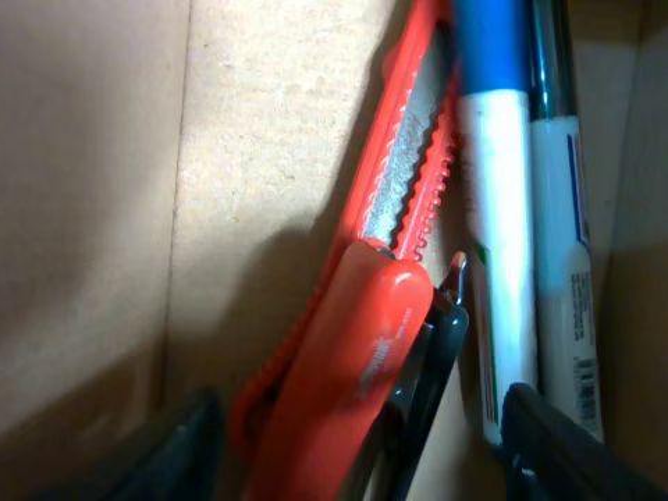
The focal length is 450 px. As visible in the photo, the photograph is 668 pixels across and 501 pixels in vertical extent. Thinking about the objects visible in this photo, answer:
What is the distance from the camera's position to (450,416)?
0.446ft

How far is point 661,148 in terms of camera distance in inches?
4.56

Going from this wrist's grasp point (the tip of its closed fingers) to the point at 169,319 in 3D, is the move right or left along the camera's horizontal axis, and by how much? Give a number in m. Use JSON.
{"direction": "left", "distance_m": 0.052}

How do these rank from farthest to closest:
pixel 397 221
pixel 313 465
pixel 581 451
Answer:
pixel 397 221
pixel 313 465
pixel 581 451

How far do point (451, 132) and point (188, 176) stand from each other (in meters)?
0.075

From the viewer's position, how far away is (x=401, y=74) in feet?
0.402

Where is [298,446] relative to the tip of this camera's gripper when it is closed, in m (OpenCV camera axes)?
(-0.011, 0.009, 0.004)

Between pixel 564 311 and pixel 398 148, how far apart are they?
62 millimetres

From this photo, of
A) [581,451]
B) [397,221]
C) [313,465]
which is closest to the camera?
[581,451]

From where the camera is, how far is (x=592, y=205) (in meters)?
0.131

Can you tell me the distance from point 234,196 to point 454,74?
70 millimetres

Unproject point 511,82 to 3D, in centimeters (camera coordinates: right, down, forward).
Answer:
(4.5, -4.3, 11.2)

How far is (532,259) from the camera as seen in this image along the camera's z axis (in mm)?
118

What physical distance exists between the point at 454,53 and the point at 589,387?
98mm

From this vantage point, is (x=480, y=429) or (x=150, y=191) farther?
(x=150, y=191)

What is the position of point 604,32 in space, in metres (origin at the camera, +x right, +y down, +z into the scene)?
(0.079, -0.064, 0.128)

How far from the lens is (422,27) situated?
122mm

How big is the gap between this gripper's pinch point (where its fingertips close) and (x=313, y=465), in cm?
1.6

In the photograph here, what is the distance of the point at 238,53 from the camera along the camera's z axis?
0.421 feet

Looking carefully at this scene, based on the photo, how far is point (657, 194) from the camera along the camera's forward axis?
0.116m

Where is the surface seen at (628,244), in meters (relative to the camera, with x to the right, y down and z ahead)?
(0.085, -0.002, 0.125)

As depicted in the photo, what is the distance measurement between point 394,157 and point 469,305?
0.048 m

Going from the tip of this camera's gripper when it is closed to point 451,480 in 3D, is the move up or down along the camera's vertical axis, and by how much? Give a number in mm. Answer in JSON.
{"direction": "down", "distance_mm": 37}

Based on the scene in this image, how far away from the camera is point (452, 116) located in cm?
12.3

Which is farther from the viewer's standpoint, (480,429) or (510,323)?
(510,323)

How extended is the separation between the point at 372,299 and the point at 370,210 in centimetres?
3.8

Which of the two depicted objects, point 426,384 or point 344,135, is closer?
point 426,384
